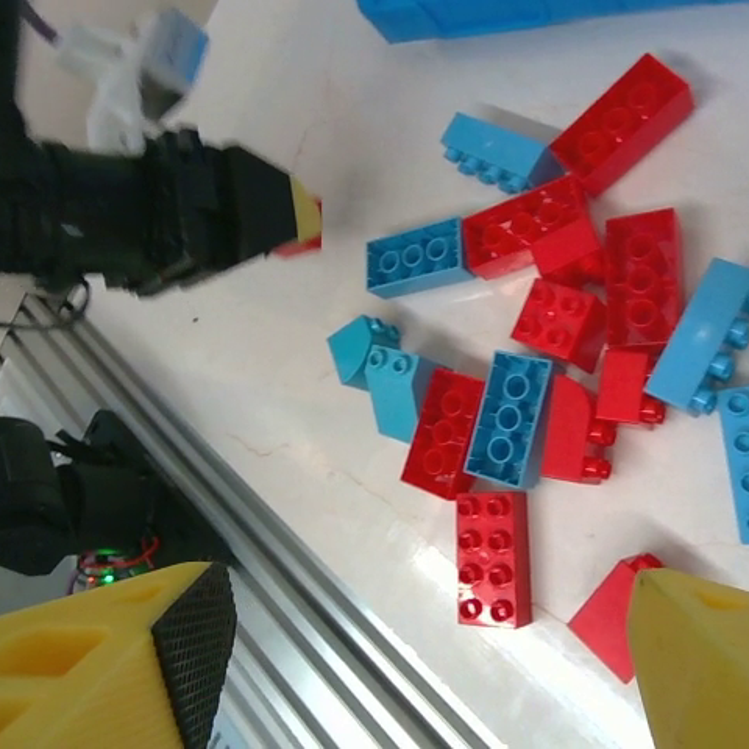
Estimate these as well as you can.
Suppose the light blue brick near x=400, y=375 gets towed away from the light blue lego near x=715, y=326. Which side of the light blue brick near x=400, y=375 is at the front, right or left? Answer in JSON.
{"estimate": "left"}
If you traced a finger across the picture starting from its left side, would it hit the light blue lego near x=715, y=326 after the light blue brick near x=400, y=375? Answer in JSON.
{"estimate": "yes"}
